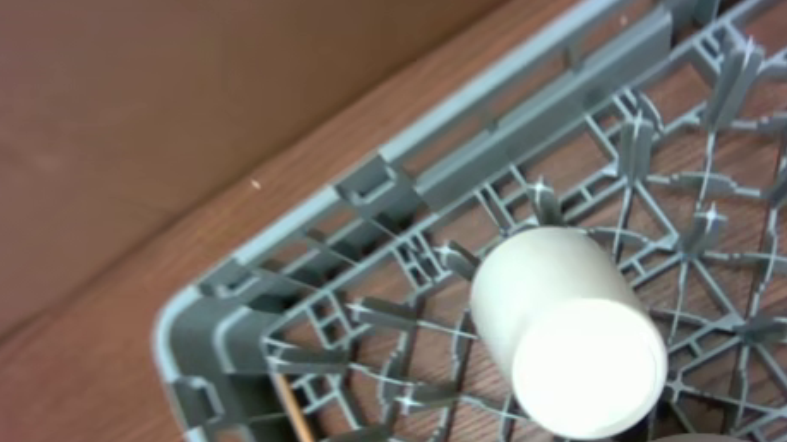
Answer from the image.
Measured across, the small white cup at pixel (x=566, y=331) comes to five centimetres.
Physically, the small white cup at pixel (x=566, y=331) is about nine centimetres in length.
